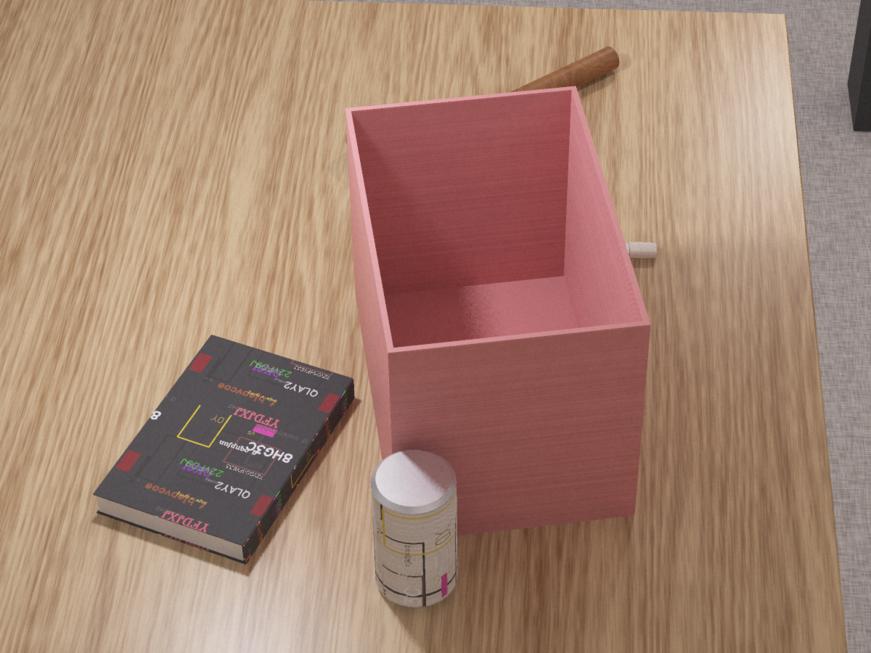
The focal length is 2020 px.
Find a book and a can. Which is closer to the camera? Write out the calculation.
Book: pixel (226, 448), depth ≈ 170.5 cm
Can: pixel (414, 527), depth ≈ 153.7 cm
Compare the depths: 153.7 < 170.5
Closer to the camera: can
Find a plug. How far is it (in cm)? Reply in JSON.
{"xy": [641, 249], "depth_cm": 190.1}
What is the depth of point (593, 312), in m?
1.745
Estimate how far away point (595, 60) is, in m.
2.091
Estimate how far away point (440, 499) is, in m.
1.532
